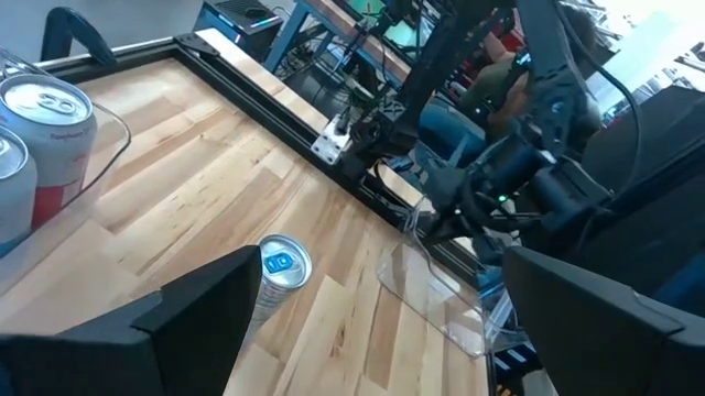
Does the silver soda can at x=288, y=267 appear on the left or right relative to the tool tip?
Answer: Left
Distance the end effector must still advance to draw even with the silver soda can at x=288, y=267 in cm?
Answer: 16.2 centimetres
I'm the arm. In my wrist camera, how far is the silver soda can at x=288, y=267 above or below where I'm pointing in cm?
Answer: 9.8 centimetres down
